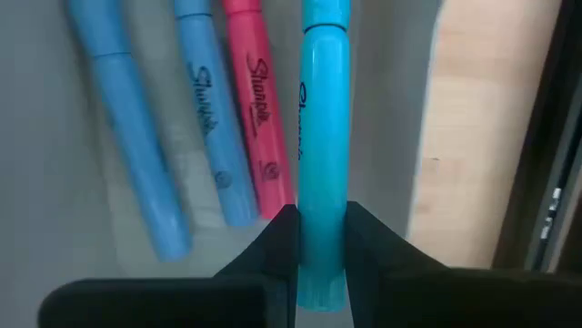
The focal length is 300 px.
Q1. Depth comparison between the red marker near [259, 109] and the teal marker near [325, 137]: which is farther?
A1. the red marker

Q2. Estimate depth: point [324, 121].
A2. around 3.6 in

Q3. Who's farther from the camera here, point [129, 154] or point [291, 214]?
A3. point [129, 154]

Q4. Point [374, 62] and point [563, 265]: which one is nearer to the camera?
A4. point [374, 62]

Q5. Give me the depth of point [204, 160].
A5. around 5.9 in

